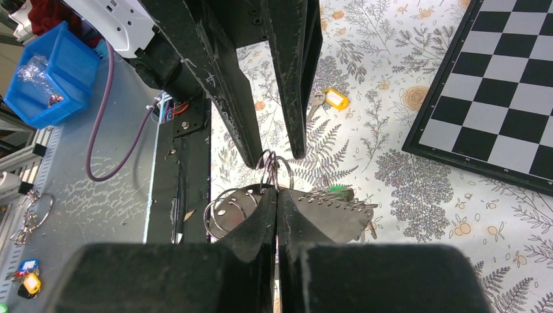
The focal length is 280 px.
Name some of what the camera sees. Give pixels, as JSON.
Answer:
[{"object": "green key", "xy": [339, 190]}]

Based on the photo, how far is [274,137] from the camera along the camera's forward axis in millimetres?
452

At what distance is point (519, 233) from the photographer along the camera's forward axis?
28.1 centimetres

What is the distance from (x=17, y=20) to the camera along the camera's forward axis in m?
1.218

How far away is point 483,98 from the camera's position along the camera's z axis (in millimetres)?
329

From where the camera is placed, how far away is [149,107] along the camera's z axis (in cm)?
60.5

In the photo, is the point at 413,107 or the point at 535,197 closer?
the point at 535,197

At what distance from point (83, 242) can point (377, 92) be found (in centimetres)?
58.1

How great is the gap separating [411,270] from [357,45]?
0.491 meters

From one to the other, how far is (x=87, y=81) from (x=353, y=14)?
687 millimetres

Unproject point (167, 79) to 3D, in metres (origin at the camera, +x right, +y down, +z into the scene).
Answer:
(-0.196, -0.140, 0.494)

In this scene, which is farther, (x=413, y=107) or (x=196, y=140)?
(x=196, y=140)

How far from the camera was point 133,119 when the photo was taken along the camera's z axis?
2.046 feet

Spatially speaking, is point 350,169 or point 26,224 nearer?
point 350,169

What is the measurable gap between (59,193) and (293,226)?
0.727m

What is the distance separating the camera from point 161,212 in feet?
1.557

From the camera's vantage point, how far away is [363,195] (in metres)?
0.358

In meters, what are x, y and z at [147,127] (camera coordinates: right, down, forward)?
(-0.277, -0.068, 0.591)
